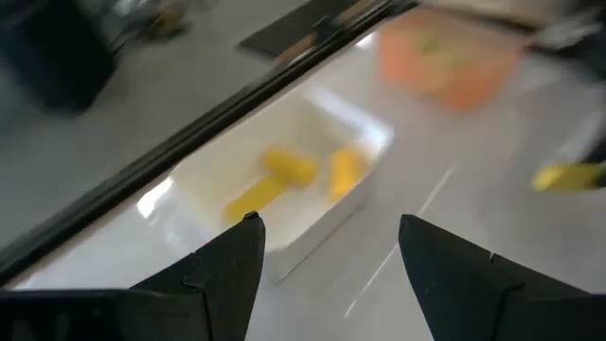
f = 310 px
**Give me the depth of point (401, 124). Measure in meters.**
0.445 m

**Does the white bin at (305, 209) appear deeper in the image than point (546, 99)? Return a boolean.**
false

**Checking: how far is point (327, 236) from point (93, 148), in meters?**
1.820 m

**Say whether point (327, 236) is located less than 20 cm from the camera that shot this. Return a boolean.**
false

